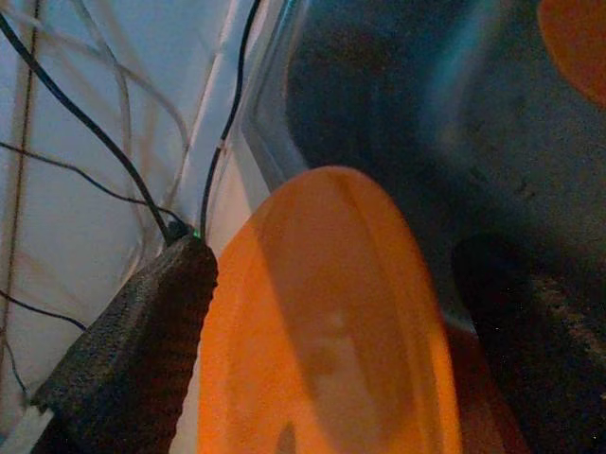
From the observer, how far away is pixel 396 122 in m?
0.34

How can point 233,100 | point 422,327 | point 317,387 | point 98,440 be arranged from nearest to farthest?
point 98,440
point 422,327
point 317,387
point 233,100

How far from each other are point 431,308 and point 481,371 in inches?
0.72

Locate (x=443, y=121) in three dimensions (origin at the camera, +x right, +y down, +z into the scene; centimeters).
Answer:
(12.5, -9.6, 34.7)

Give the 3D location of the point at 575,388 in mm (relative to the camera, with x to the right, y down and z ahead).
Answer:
(43, 26, 61)

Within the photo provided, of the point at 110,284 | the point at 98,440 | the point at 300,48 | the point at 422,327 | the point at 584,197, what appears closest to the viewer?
the point at 98,440

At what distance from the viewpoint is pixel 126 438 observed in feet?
0.20

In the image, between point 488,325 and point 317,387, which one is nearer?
point 488,325

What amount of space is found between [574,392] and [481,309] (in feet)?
0.09

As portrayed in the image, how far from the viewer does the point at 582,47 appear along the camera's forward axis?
0.21m

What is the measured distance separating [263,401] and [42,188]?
0.36 meters

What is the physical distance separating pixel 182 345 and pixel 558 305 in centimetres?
7.1

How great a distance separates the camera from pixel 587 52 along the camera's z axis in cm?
21.0

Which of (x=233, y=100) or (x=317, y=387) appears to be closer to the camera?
(x=317, y=387)

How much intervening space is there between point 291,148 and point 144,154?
22.8cm

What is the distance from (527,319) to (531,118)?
28.1cm

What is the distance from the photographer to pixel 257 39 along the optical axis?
14.95 inches

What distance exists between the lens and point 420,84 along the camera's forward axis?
1.158ft

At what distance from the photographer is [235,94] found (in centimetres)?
41.9

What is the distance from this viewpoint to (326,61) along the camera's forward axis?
32.8 cm

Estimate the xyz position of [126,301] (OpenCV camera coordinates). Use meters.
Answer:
(-0.034, 0.014, 0.072)

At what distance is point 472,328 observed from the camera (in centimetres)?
9.4

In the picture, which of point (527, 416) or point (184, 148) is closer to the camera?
point (527, 416)
